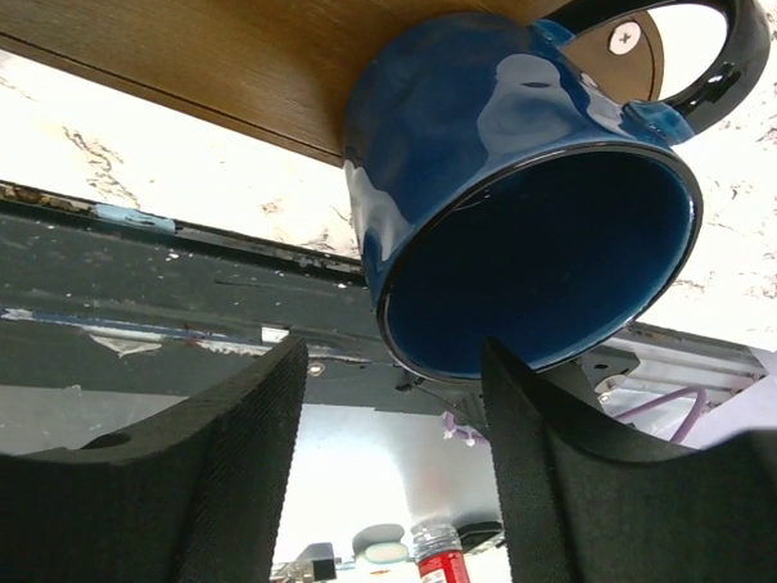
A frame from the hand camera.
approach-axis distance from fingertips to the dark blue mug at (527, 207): 66 mm.
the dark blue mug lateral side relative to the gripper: Right.
